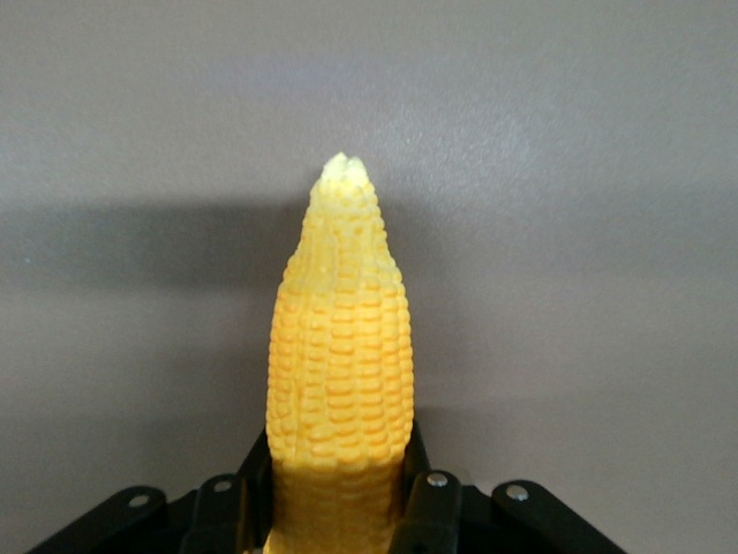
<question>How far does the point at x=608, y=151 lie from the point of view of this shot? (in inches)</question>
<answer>5.8 in.</answer>
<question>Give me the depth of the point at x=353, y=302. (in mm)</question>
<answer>124 mm.</answer>
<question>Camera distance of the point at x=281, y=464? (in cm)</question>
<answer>12.5 cm.</answer>
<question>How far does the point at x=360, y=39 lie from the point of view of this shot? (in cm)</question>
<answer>13.8 cm.</answer>
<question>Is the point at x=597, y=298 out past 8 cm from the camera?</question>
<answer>Yes.</answer>
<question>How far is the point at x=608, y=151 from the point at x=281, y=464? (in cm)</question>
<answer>14.1 cm.</answer>
